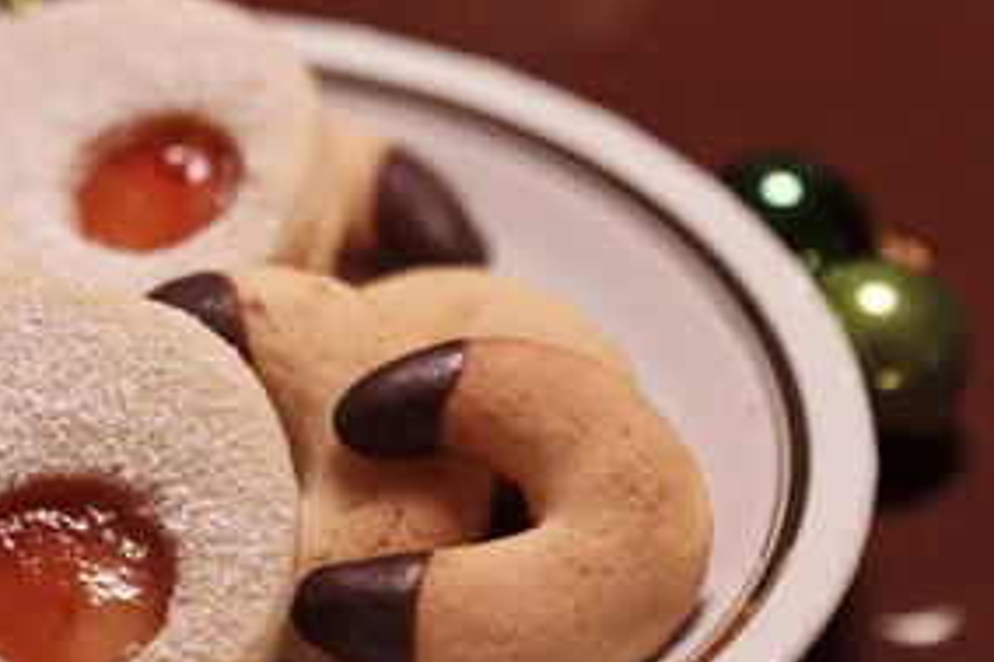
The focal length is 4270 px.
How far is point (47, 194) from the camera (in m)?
0.450
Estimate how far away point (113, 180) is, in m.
0.453
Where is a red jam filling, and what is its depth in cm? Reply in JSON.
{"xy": [64, 579], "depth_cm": 40.2}
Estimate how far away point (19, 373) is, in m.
0.408
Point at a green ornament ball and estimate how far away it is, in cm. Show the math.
Location: (901, 341)
Endpoints: (866, 257), (939, 432)
Apparent size = √((939 − 866)² + (432 − 257)²) = 190 px
Physical size ≈ 2.0 cm
Depth = focal length × physical size / apparent size = 4270 × 2.0 / 190 = 44.9 cm
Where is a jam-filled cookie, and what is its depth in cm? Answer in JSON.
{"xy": [29, 541], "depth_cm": 40.3}
